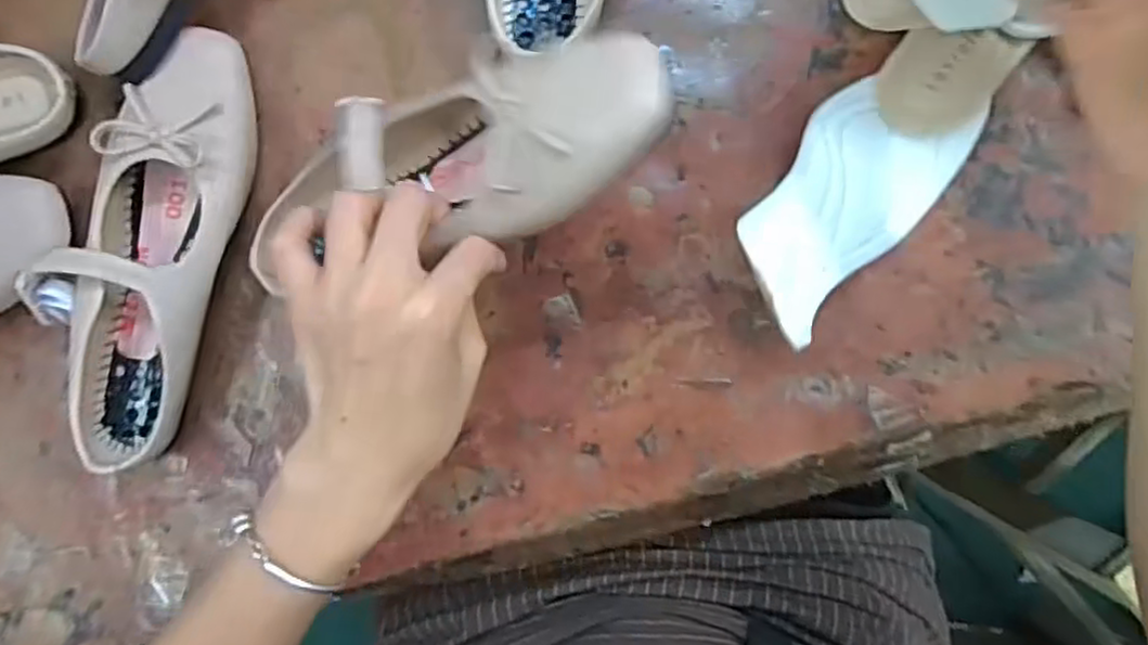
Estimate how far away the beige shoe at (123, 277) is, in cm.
41.5
